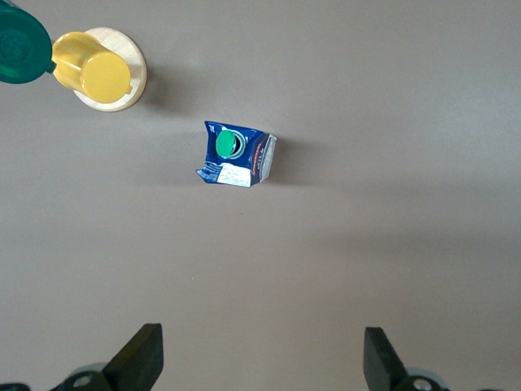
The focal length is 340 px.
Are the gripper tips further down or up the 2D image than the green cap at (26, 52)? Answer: down
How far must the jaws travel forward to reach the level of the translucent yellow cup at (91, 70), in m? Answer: 0.275 meters
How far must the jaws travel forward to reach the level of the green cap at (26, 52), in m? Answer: 0.170 meters
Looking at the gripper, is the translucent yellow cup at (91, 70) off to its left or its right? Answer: left
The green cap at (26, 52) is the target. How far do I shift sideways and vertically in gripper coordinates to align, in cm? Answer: left: 23.0 centimeters and up: 20.0 centimeters
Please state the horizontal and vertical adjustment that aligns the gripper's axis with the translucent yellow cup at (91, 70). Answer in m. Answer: left: 0.230 meters and up: 0.219 meters
